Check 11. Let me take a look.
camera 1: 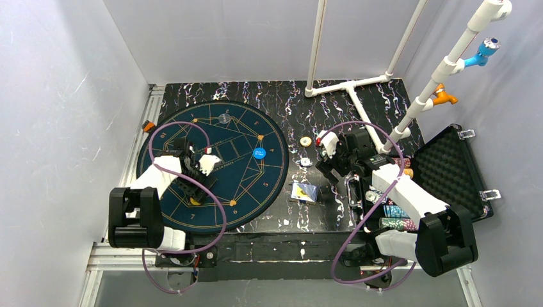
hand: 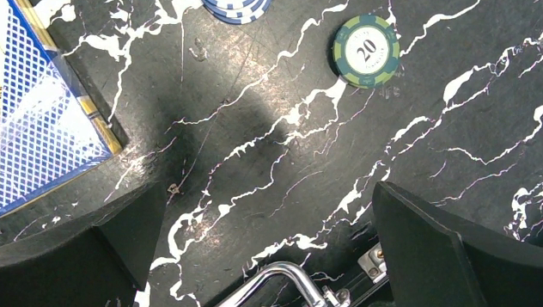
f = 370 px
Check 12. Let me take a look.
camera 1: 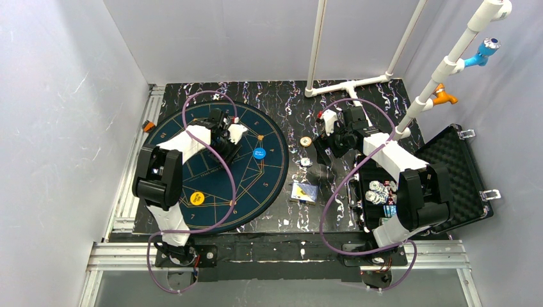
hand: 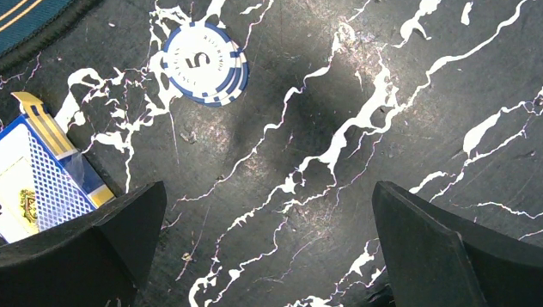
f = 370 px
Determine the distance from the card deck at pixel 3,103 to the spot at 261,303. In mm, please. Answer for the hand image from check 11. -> 184
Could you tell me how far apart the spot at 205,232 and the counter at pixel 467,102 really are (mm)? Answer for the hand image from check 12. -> 170
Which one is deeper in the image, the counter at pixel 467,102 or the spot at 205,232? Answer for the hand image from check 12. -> spot at 205,232
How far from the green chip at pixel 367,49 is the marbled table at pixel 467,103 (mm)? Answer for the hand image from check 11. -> 85
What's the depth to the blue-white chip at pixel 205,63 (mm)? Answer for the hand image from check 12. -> 199
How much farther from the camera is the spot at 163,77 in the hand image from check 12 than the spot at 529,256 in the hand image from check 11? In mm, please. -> 143
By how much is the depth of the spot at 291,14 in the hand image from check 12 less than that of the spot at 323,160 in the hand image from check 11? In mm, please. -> 35
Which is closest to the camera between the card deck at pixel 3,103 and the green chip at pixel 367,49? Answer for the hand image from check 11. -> card deck
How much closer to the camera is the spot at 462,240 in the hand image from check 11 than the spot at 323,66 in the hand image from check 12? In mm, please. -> 119
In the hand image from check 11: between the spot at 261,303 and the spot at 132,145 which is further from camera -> spot at 261,303
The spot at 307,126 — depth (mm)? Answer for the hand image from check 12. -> 212
